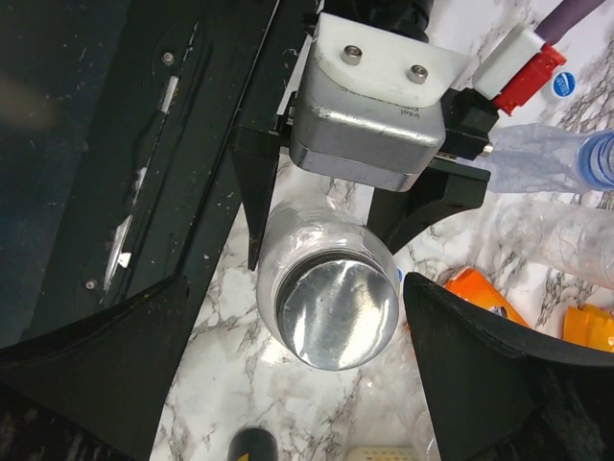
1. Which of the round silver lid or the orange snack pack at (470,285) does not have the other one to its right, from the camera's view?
The orange snack pack
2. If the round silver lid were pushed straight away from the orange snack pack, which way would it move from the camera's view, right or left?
Left
